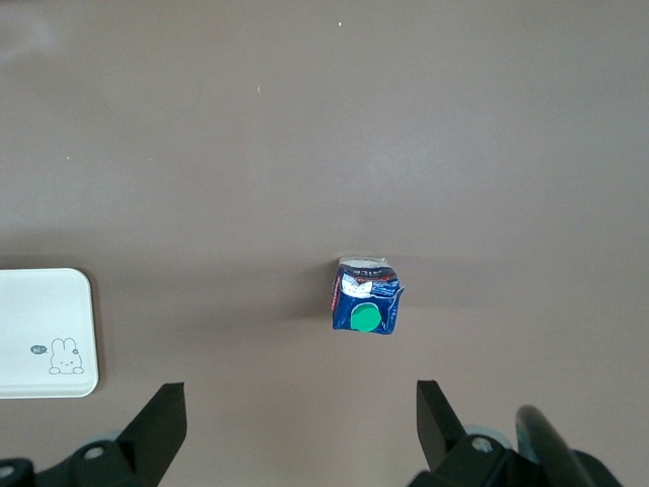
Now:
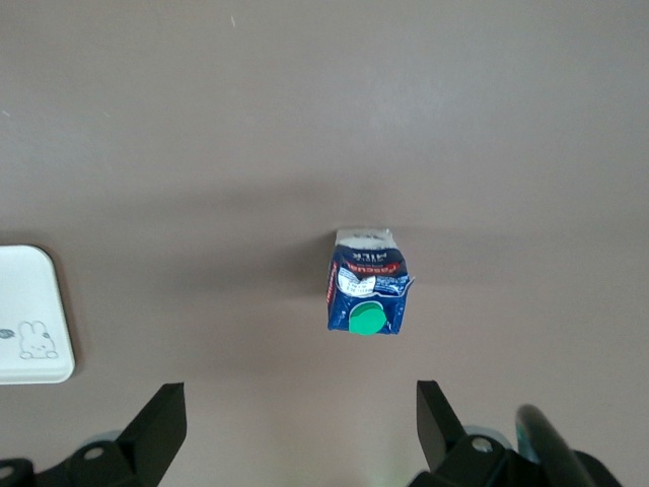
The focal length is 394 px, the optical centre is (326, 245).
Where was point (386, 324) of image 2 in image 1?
[381, 323]
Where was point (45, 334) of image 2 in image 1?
[74, 350]
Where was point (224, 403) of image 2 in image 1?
[233, 420]
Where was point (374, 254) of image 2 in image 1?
[371, 271]
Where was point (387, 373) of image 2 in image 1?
[384, 391]
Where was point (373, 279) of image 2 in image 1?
[370, 283]
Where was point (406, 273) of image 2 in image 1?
[396, 279]
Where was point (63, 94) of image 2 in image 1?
[116, 143]
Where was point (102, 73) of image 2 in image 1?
[150, 126]
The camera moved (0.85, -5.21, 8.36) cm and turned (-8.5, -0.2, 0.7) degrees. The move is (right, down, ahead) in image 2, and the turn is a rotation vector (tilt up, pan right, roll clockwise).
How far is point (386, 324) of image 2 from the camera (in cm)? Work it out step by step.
Same point in image 1: (381, 323)
Lens distortion: small
Corrected for the turn = (381, 323) rotated by (8.5, 0.2, -0.7) degrees = (382, 263)
Shift in y = 263 − 324 = -61 px
Pixels from centre = 263 − 245 = 18 px
Depth = (focal length × move down − pixels from centre × move ahead) / shift = (394 × (-5.21) − 18 × 8.36) / (-61) = (-2052.74 − 150.48) / (-61) = -2203.22 / (-61) = 36.1 cm
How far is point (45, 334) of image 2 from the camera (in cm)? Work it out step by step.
Same point in image 1: (74, 350)
Lens distortion: small
Corrected for the turn = (74, 350) rotated by (8.5, 0.2, -0.7) degrees = (84, 292)
Shift in y = 292 − 334 = -42 px
Pixels from centre = 292 − 245 = 47 px
Depth = (focal length × move down − pixels from centre × move ahead) / shift = (394 × (-5.21) − 47 × 8.36) / (-42) = (-2052.74 − 392.92) / (-42) = -2445.66 / (-42) = 58.2 cm
